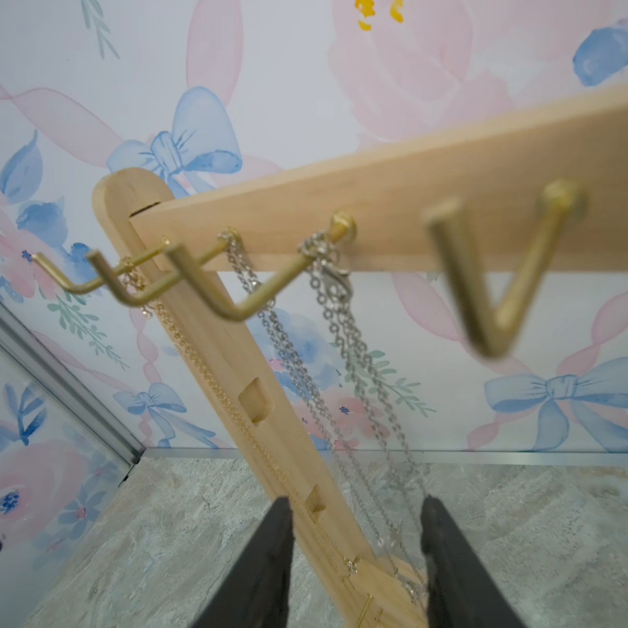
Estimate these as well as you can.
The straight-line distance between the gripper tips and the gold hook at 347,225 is 3 inches.
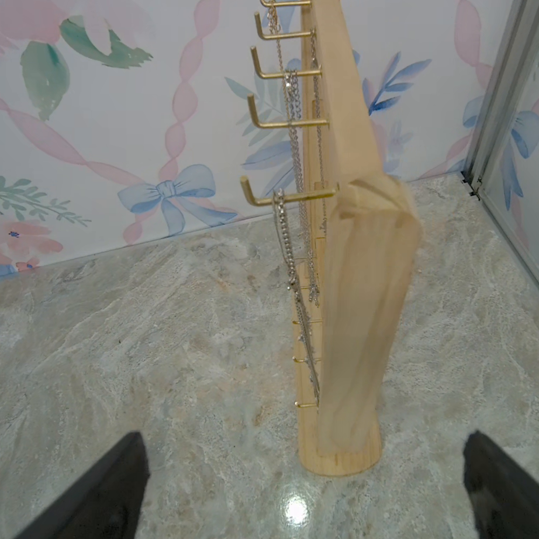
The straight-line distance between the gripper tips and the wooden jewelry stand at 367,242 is 2 inches.
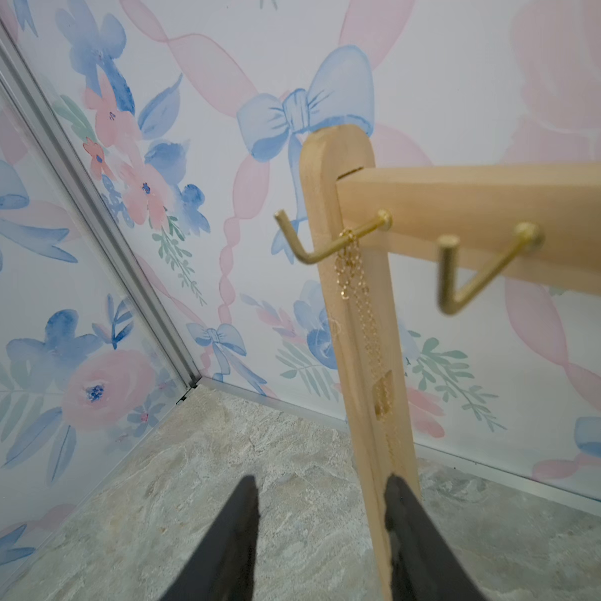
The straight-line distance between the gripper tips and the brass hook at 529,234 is 3 inches.
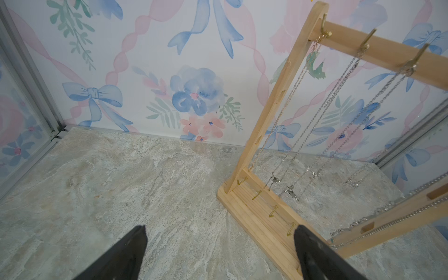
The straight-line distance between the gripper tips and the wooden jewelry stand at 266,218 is 13 inches.
